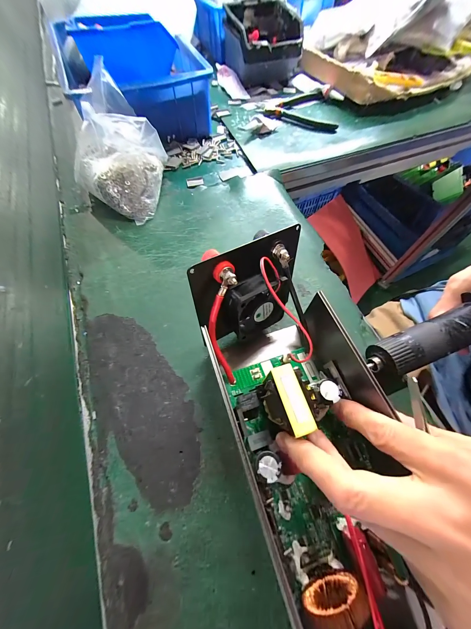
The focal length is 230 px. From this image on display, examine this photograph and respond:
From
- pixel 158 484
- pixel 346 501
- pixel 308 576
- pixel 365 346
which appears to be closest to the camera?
pixel 346 501

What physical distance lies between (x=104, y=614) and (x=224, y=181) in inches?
17.21

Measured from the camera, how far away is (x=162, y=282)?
0.260 m

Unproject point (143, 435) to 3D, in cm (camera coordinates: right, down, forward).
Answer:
(-7.5, 10.0, 19.1)

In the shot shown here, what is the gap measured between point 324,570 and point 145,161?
41.3cm

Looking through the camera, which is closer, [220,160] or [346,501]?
[346,501]

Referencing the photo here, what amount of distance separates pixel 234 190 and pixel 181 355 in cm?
24.6

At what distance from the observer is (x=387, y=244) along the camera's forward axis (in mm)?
1098

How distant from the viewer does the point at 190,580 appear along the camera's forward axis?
15.2 centimetres

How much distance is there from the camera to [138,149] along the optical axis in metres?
0.279

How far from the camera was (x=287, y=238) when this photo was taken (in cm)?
17.7

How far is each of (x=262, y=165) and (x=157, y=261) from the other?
0.239 metres

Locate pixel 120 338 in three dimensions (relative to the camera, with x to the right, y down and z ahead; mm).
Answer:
(-113, 24, 228)

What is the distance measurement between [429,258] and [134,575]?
4.570ft

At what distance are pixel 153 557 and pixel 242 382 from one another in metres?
0.130

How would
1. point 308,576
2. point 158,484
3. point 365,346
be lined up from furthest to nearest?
point 365,346
point 158,484
point 308,576

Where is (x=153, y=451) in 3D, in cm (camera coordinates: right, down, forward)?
(-6.6, 11.0, 18.7)

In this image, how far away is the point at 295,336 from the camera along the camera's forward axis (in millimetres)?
231

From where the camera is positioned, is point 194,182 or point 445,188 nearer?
point 194,182

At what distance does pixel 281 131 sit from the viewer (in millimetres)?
395

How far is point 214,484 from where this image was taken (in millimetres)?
178

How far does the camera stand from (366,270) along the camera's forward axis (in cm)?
109.7

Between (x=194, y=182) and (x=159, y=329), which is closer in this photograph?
(x=159, y=329)
